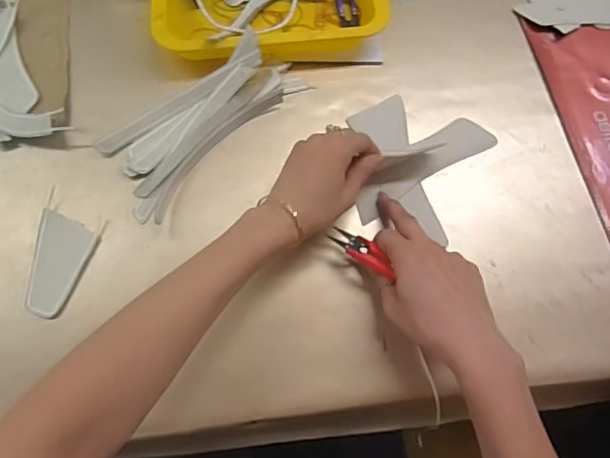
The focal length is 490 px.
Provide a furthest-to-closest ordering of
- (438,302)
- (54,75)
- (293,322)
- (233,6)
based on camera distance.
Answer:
(233,6)
(54,75)
(293,322)
(438,302)

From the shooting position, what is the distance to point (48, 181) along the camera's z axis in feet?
1.505

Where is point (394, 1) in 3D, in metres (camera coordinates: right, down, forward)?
(0.105, -0.269, 0.559)

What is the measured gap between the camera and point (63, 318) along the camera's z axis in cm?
42.7

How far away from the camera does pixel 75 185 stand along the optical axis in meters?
0.461

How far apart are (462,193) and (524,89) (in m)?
0.149

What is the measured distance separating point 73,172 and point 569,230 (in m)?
0.477

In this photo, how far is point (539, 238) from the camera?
1.564ft

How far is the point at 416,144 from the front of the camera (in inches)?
19.73

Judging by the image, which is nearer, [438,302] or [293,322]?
[438,302]

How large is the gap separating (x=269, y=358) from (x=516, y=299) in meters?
0.224

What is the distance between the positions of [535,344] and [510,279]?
0.056m

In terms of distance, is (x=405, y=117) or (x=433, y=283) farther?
(x=405, y=117)

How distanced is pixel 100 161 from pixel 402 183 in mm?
301

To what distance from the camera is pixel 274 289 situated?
45.3 cm

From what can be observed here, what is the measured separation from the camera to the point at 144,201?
18.23 inches

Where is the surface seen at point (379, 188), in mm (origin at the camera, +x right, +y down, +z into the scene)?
(71, -42, 482)

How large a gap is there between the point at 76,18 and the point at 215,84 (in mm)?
194

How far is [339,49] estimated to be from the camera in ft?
1.755

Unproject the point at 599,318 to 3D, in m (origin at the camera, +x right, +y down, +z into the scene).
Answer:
(0.253, 0.074, 0.462)

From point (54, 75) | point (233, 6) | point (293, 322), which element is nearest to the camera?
point (293, 322)

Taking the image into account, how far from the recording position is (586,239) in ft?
1.575
